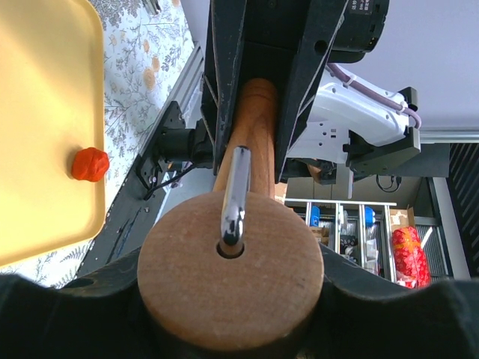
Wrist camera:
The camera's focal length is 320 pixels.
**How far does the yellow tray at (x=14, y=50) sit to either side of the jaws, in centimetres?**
Looks like 23.0 cm to the left.

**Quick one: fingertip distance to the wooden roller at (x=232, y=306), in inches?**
Around 3.5 in, I'd say.

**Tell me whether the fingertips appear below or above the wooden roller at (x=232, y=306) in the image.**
In the image, the fingertips are above the wooden roller at (x=232, y=306).

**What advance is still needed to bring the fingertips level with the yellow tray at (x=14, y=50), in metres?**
Close to 0.230 m.

